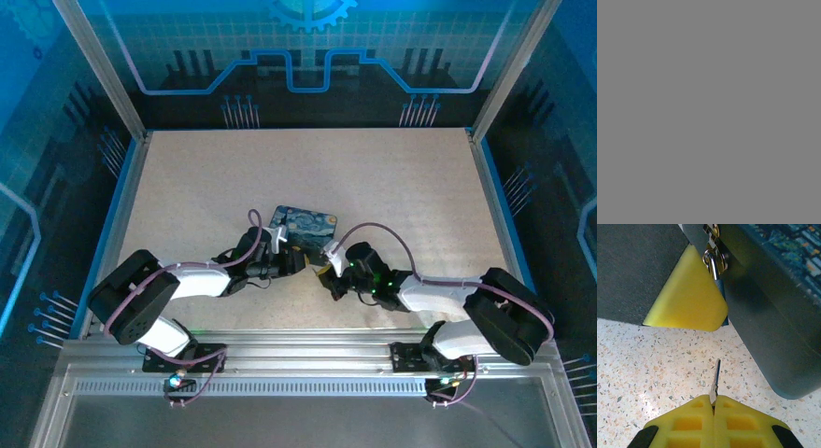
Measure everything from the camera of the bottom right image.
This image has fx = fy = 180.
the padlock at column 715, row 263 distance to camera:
0.10 meters
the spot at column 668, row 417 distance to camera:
0.07 meters
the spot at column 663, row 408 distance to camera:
0.15 meters
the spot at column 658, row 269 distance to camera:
0.07 meters
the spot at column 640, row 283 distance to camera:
0.07 meters
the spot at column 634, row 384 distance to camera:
0.16 meters
